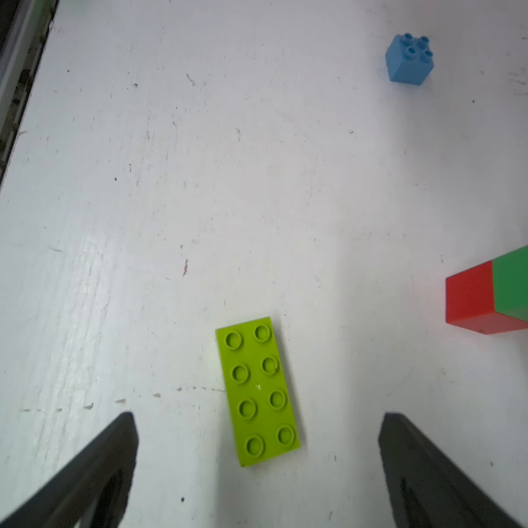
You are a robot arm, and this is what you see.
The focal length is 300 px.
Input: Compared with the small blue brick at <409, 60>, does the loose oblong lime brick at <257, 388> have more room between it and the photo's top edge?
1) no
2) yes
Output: 2
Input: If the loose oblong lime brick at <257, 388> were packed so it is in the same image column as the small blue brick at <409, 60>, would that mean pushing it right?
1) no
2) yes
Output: 2
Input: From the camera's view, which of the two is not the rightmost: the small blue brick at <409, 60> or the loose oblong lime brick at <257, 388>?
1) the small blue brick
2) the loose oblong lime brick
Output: 2
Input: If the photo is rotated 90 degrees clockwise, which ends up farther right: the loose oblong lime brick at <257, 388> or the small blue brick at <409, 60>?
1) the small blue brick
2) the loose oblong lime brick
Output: 1
